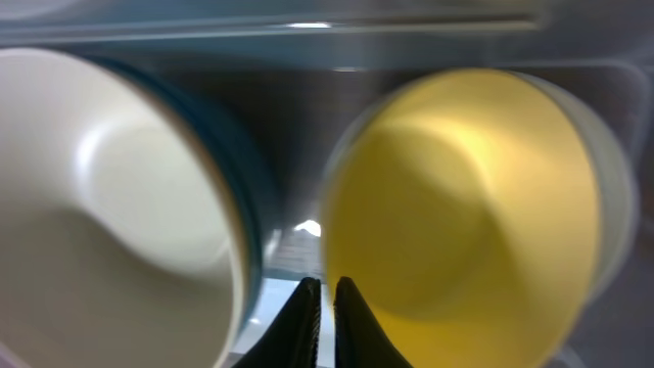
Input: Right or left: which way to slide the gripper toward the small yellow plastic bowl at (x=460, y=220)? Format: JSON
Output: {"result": "right"}
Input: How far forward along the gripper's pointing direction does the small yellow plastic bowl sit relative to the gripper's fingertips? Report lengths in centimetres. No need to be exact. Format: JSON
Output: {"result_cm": 8}
